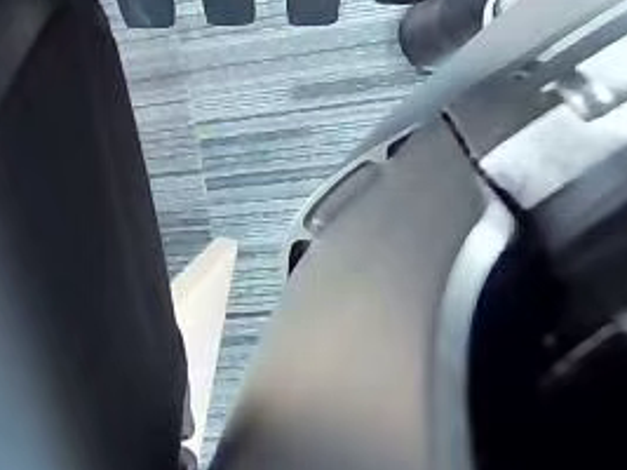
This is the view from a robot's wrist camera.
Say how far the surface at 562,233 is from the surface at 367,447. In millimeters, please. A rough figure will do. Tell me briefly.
The distance from the surface at 562,233 to the surface at 367,447 is 37 millimetres.
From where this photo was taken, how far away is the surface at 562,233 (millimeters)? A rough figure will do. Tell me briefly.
The surface at 562,233 has a depth from the camera of 89 millimetres.
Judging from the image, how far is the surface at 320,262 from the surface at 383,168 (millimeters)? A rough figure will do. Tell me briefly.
The surface at 320,262 and the surface at 383,168 sit about 28 millimetres from each other.
